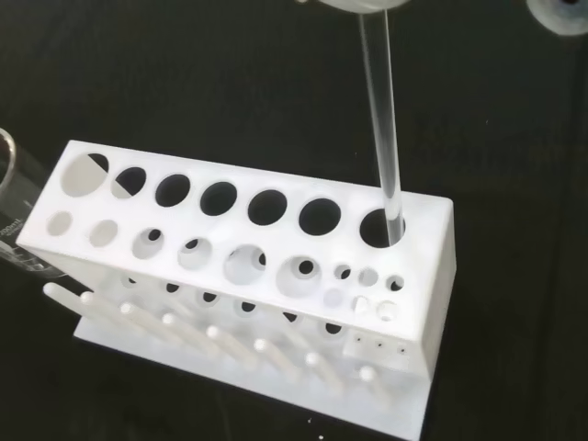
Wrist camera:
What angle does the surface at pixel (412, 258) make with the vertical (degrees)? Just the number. 88
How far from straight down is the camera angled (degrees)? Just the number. 31
